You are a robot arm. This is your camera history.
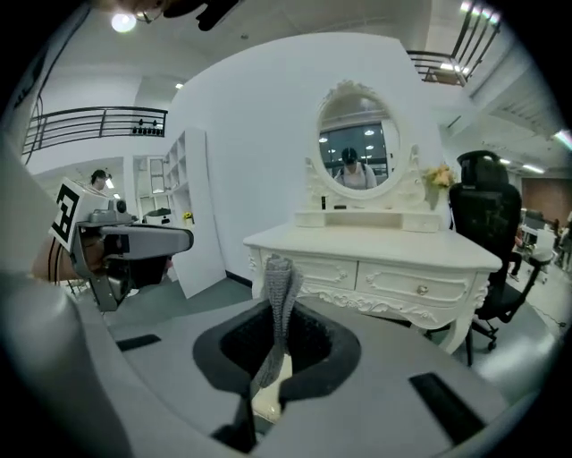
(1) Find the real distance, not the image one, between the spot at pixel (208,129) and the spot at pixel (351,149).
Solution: Approximately 1542mm.
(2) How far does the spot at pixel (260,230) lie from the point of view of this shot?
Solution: Looks like 1137mm.
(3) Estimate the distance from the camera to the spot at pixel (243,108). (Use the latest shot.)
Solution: Somewhere near 923mm.
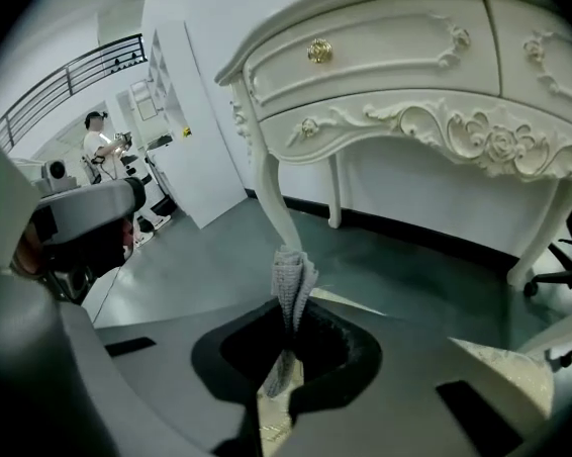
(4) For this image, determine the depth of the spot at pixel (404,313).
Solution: The spot at pixel (404,313) sits about 432mm away.
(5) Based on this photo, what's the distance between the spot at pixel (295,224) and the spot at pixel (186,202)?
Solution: I'd say 950mm.
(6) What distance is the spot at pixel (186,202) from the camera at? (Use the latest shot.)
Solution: It's about 1174mm away.
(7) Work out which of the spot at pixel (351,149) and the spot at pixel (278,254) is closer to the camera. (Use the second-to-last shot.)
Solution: The spot at pixel (278,254) is closer to the camera.
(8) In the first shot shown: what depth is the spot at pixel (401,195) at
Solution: Roughly 538mm from the viewpoint.
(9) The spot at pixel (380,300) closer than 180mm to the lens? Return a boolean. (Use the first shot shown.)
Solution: False
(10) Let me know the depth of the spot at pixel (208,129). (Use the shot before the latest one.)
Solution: The spot at pixel (208,129) sits about 1228mm away.
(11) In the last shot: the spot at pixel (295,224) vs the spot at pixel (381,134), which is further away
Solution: I think the spot at pixel (295,224).
